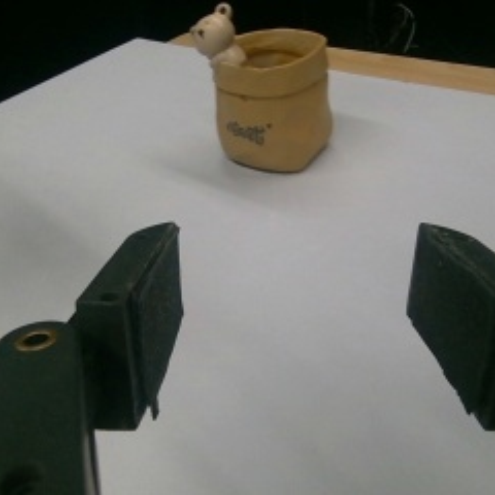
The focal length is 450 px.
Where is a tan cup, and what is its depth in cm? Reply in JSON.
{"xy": [273, 91], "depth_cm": 27.6}
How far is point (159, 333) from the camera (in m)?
0.085
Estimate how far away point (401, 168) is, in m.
0.302
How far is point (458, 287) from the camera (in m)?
0.084
